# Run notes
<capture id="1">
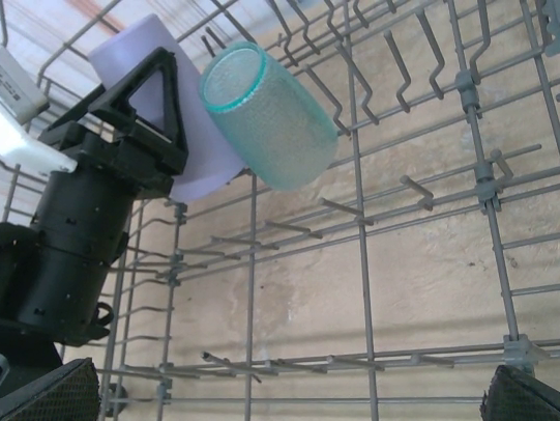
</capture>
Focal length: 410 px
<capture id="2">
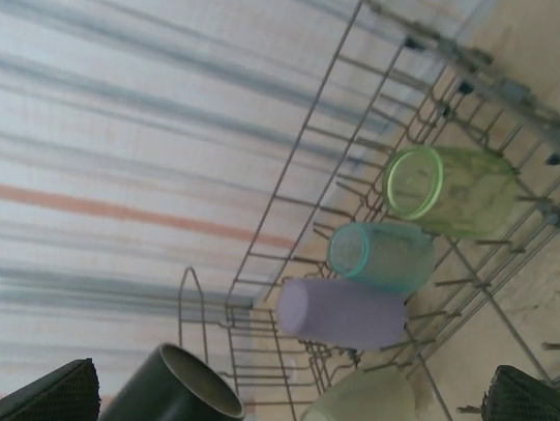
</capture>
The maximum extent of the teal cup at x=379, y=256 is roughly one hundred fifteen millimetres.
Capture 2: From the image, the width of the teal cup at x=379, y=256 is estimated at sixty-five millimetres.
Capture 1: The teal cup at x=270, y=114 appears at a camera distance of two hundred seventy-three millimetres.
